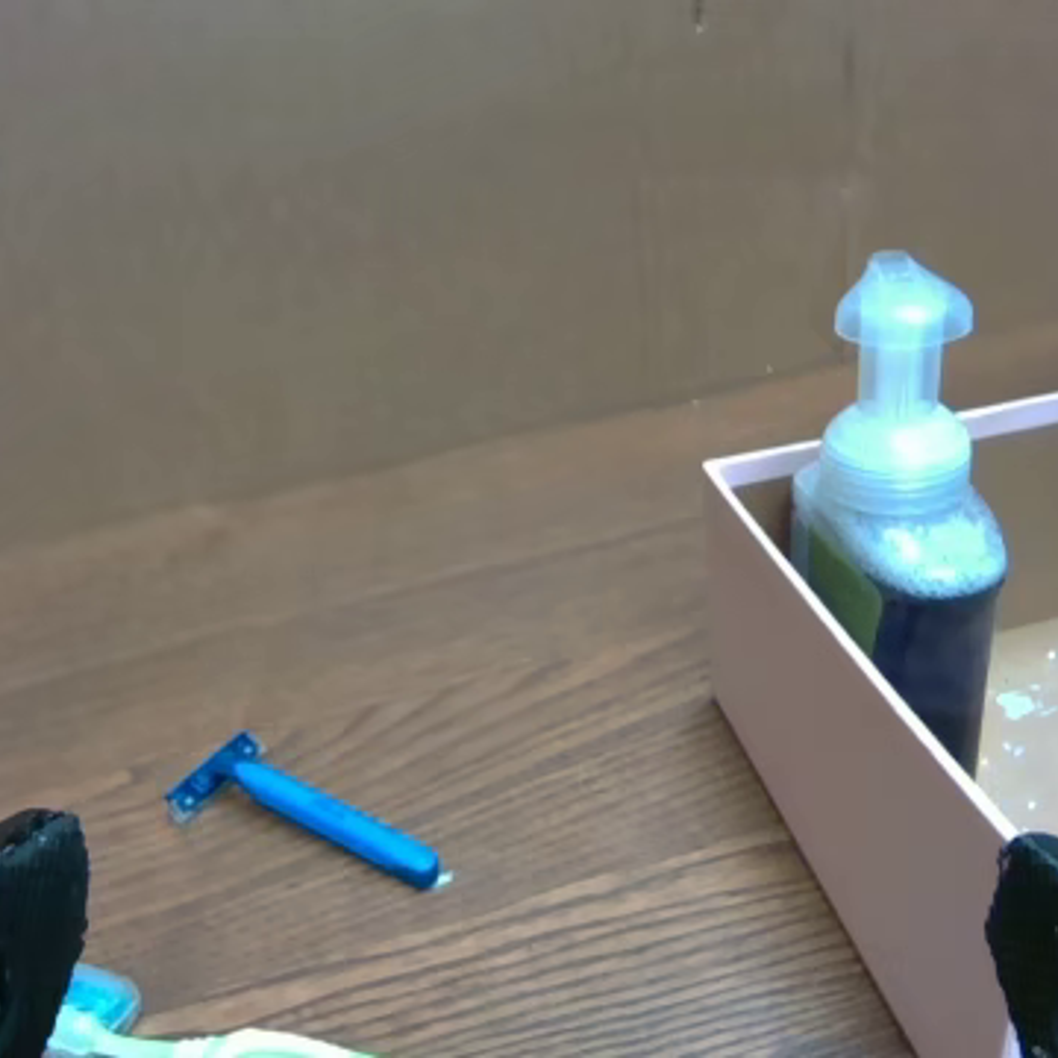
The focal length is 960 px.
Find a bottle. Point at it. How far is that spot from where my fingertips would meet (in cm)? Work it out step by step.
Where the fingertips would meet: pixel (526, 870), depth ≈ 9.5 cm
Bottle: pixel (900, 556), depth ≈ 27.1 cm
Ahead = object depth - fingertip depth = 27.1 - 9.5 = 17.6 cm
Right of the fingertips ≈ 10.5 cm
Down from the fingertips ≈ -2.7 cm
Straight-line distance = √(ahead² + right² + down²) = √(17.6² + 10.5² + (-2.7)²) = 20.7 cm
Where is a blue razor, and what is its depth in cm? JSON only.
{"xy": [286, 794], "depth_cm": 33.9}
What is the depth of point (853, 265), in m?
0.643
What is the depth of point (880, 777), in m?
0.231
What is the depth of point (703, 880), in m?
0.303
